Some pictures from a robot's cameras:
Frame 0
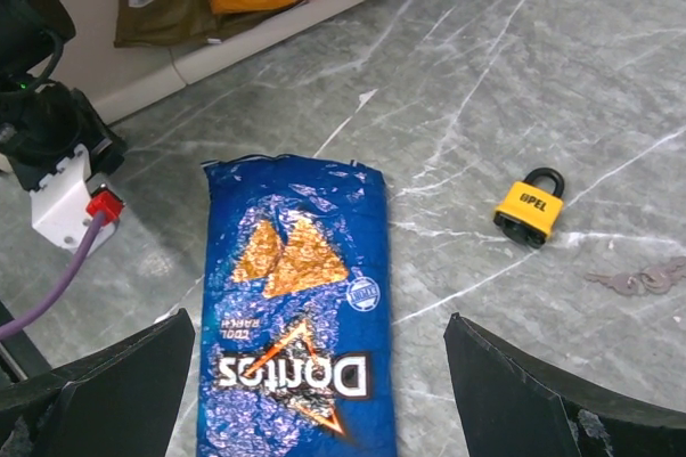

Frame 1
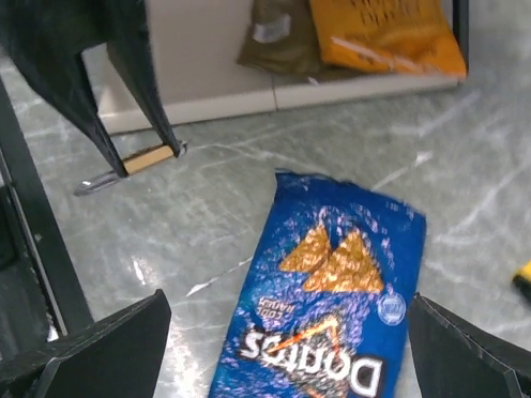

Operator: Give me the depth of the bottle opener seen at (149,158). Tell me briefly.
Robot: I'd say 10.2 in.
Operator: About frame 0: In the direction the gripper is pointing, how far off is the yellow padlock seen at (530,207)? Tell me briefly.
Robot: That'd be 7.8 in.
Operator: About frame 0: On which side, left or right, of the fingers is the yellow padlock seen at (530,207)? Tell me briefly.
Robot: Right, no doubt.
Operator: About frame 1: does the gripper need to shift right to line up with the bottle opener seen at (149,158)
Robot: Nope
